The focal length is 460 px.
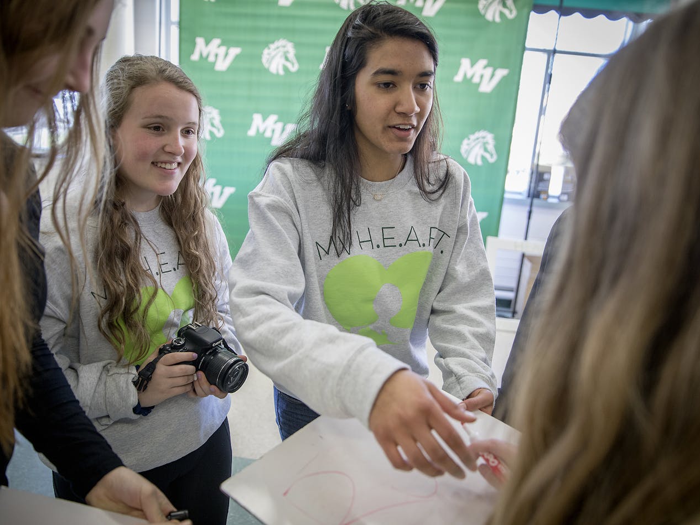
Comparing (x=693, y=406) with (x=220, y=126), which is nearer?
(x=693, y=406)

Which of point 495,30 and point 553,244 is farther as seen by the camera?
point 495,30

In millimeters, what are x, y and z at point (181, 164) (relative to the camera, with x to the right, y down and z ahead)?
(-437, -254, 1194)

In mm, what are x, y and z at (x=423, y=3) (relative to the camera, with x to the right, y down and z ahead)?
(462, -1636, 2875)

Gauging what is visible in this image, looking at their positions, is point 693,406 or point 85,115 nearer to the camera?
point 693,406

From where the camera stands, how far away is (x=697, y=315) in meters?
0.36

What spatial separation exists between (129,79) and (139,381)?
0.72 metres

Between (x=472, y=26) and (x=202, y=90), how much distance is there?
5.95 ft

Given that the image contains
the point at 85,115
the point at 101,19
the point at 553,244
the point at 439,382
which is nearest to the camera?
the point at 101,19

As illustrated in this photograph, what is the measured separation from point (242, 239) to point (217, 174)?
0.48 m

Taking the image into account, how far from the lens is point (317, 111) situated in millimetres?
1093

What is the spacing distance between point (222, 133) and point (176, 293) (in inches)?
90.6

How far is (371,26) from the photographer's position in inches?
38.8

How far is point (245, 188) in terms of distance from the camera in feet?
10.5

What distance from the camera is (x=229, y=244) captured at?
319 centimetres

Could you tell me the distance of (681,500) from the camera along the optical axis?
371 millimetres

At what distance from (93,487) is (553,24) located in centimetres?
408

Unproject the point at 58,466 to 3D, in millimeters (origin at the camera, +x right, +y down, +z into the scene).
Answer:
(-479, 335, 760)

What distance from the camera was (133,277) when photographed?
1.02 m

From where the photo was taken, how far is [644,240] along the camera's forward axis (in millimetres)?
376

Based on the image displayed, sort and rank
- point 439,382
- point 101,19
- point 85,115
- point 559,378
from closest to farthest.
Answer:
point 559,378 < point 101,19 < point 85,115 < point 439,382

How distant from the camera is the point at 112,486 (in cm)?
74

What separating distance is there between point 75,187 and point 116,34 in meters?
2.19
